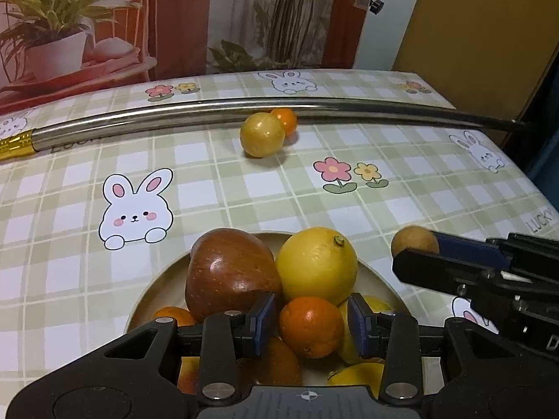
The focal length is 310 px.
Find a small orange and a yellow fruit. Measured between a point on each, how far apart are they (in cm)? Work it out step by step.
Small orange: pixel (286, 116), depth ≈ 32.4 cm
Yellow fruit: pixel (316, 262), depth ≈ 17.7 cm
Gap in the image plane ≈ 14.3 cm
Depth gap = 32.4 − 17.7 = 14.7 cm
Distance = √(gap in the image plane² + depth gap²) = √(14.3² + 14.7²) = 20.5 cm
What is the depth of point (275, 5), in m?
0.534
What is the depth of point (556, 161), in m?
0.471
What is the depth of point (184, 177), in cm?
27.9
